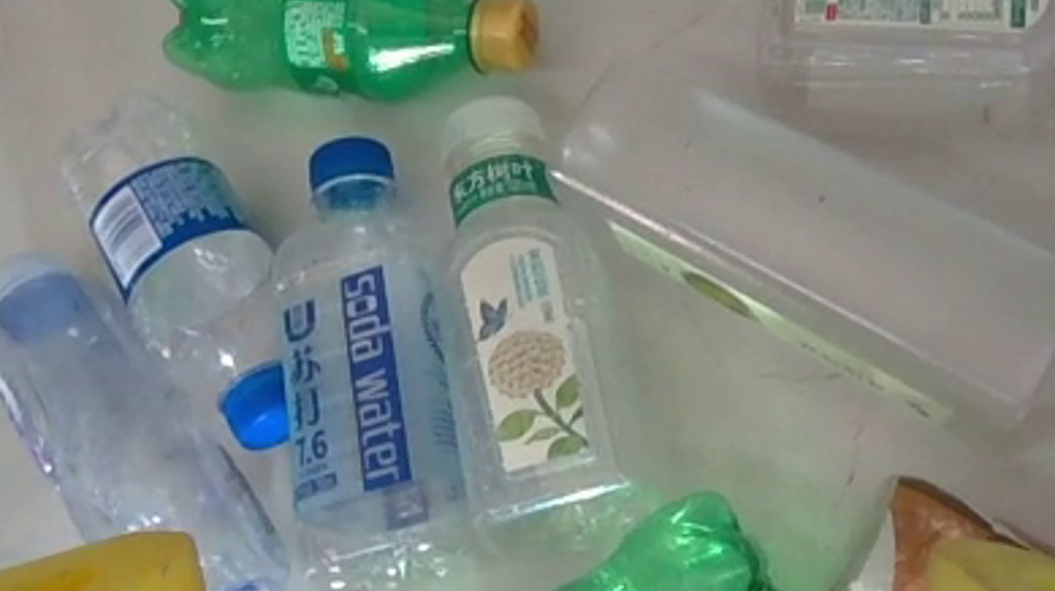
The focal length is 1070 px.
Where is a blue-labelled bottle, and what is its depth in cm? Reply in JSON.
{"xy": [381, 508], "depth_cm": 32.7}
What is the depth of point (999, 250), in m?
0.30
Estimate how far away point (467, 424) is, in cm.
32.5
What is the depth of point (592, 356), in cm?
32.7
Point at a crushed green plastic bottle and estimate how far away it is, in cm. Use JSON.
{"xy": [370, 25], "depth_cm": 40.8}
